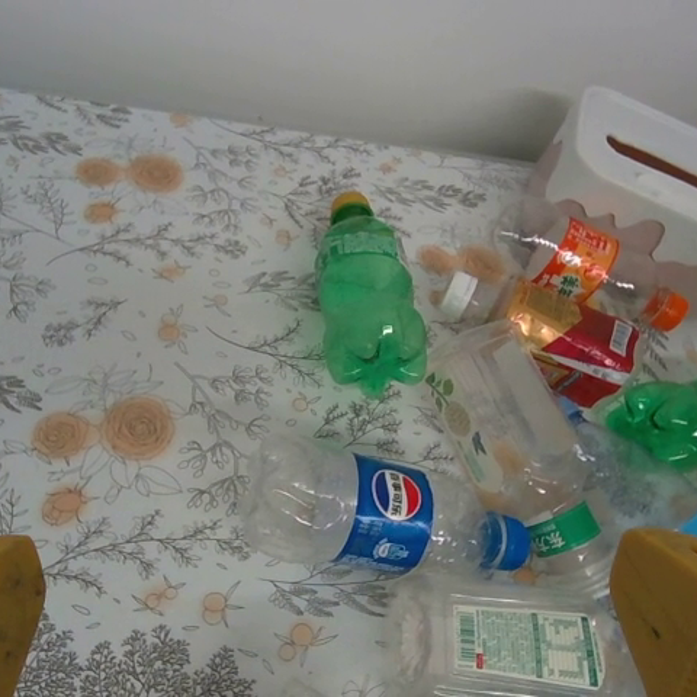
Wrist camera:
Prompt: If the picture were mirrored top-to-bottom, would the Pepsi bottle at 318,504 then sit nearer the bottom edge than the green bottle at 373,325?
Response: No.

Prompt: A caption banner slides in from one edge of the photo. From which edge, top or bottom, must it come to cover the Pepsi bottle at 318,504 before the green bottle at 373,325?
Response: Bottom.

